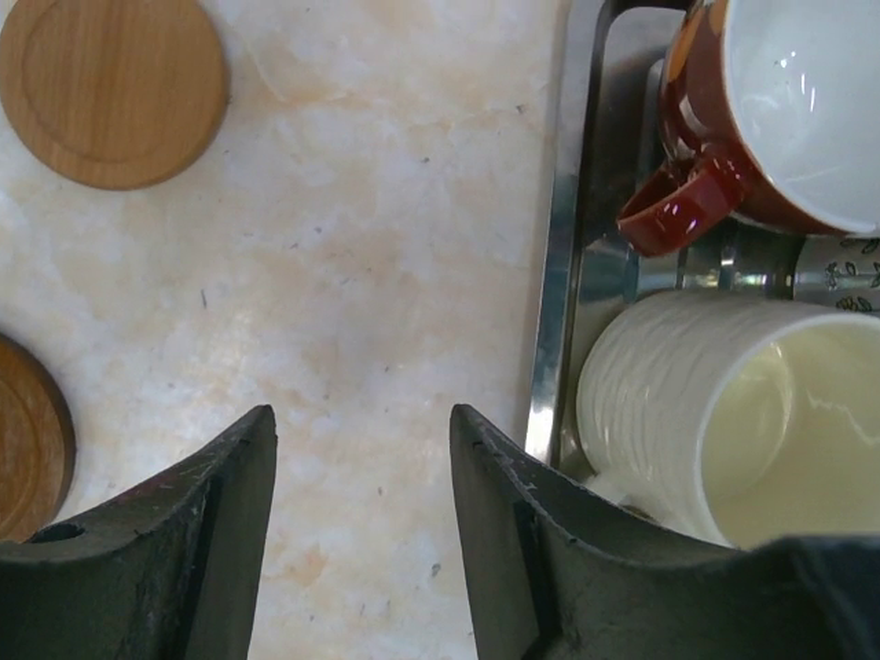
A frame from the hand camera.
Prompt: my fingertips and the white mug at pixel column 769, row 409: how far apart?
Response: Approx. 210 mm

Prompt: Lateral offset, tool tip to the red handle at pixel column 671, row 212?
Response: Right 98 mm

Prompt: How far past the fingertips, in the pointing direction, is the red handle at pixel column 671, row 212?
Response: Approx. 71 mm

